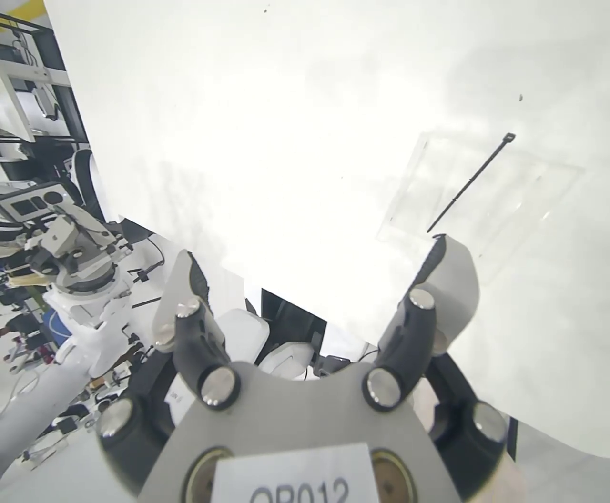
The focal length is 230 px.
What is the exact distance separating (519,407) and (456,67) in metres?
0.333

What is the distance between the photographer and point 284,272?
13.06 inches

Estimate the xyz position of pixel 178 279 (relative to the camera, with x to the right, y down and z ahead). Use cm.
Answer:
(-5.9, 1.7, 9.7)

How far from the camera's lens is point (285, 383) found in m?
0.060

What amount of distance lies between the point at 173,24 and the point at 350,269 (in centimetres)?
38.6

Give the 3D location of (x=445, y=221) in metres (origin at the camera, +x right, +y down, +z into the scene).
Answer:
(0.128, -0.020, 0.201)

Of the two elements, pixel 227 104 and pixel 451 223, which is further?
pixel 227 104

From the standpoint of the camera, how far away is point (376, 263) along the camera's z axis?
0.822 ft

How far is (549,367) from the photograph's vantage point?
0.654 feet

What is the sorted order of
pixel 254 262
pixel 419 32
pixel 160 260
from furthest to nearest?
pixel 160 260
pixel 254 262
pixel 419 32

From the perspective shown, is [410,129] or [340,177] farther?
[340,177]

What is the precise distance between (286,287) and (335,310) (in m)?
0.084

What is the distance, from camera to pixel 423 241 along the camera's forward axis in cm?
21.7

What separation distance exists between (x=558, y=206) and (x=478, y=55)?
4.99 inches

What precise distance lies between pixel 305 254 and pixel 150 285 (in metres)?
3.207

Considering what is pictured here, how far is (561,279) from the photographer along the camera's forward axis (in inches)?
6.85

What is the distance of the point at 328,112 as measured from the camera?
0.217 metres

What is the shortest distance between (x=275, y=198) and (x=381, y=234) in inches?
5.71

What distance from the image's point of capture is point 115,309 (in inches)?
15.70

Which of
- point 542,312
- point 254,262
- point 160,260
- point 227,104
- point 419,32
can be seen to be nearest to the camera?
point 419,32

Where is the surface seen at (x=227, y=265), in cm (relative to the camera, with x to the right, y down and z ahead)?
(-14.9, 4.3, 40.1)

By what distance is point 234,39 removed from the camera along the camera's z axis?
9.31 inches
